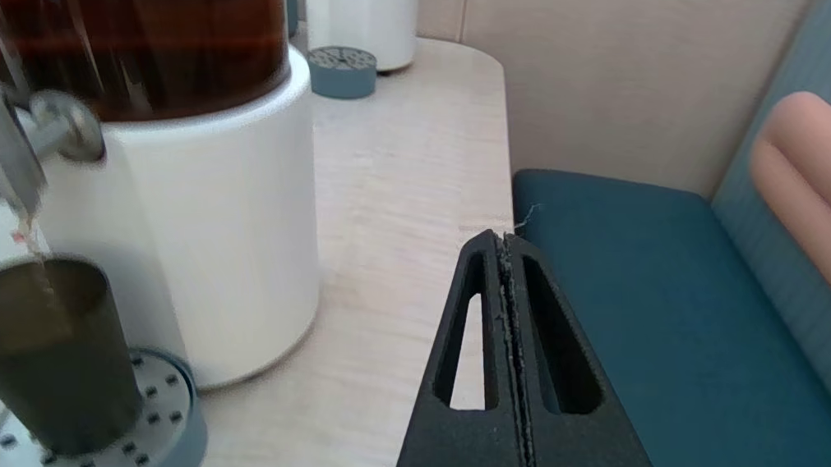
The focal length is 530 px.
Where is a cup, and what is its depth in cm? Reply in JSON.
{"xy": [30, 322], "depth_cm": 30.5}
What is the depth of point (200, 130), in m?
0.305
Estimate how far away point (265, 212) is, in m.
0.370
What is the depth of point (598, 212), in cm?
126.6
